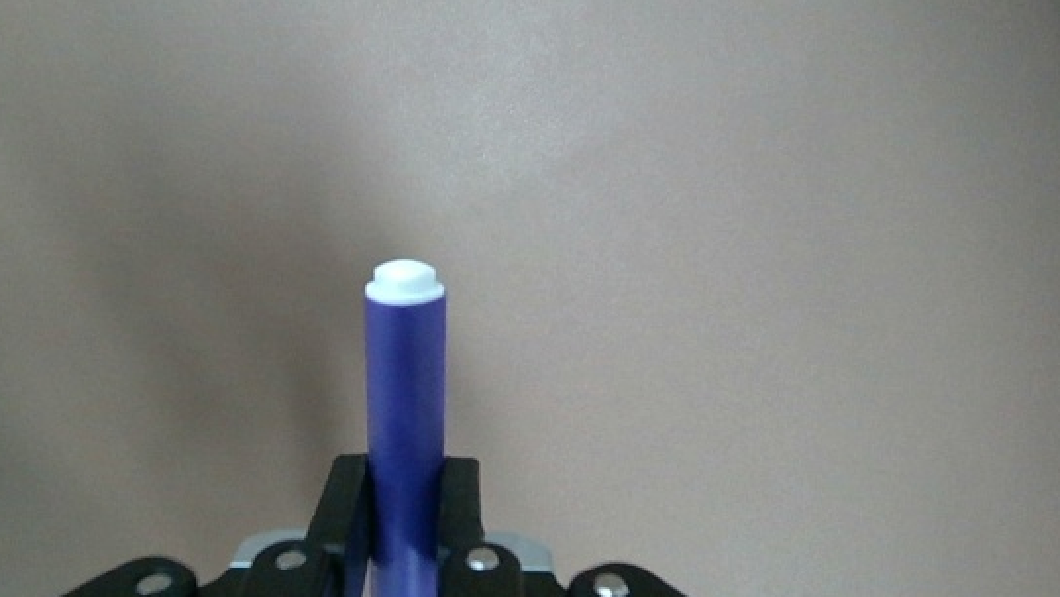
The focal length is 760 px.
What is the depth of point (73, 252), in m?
0.28
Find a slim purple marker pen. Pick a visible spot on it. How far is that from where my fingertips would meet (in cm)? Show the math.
Where the fingertips would meet: at (404, 504), depth ≈ 16.4 cm
Slim purple marker pen: at (403, 407), depth ≈ 14.5 cm
Ahead = object depth - fingertip depth = 14.5 - 16.4 = -1.9 cm
Right of the fingertips ≈ 0.1 cm
Down from the fingertips ≈ -2.6 cm
Distance = sqrt(ahead^2 + right^2 + down^2) = sqrt((-1.9)^2 + 0.1^2 + (-2.6)^2) = 3.2 cm
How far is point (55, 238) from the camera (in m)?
0.28
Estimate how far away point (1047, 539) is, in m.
0.32
